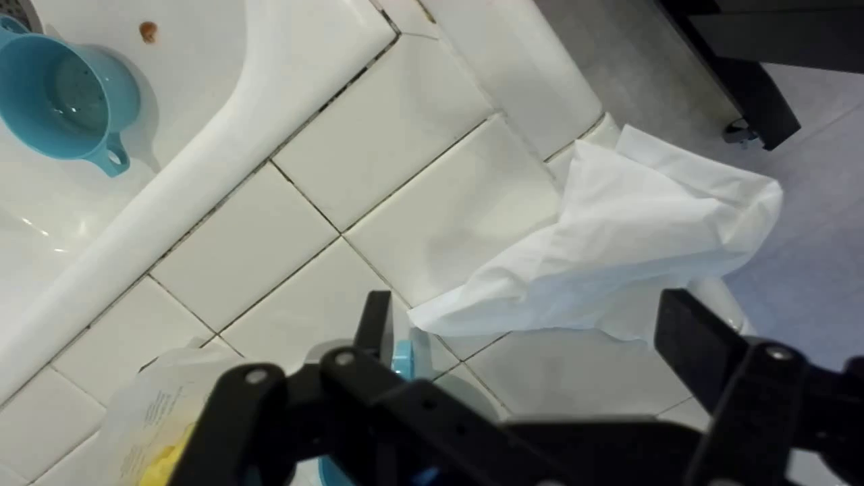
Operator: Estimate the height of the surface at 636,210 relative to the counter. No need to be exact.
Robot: The surface at 636,210 is 4 cm above the counter.
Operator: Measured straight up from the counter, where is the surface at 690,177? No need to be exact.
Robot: The surface at 690,177 is 3 cm above the counter.
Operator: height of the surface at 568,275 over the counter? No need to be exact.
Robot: Relative to the counter, the height of the surface at 568,275 is 5 cm.
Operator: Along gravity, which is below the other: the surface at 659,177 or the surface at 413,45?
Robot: Of the surface at 659,177 and the surface at 413,45, the surface at 413,45 is lower.
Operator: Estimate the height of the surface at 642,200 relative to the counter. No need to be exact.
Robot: Measured up from the counter, the surface at 642,200 is at 4 cm.
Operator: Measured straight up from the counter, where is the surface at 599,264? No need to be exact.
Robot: The surface at 599,264 is 5 cm above the counter.
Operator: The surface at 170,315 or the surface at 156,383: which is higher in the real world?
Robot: The one that's higher is the surface at 156,383.
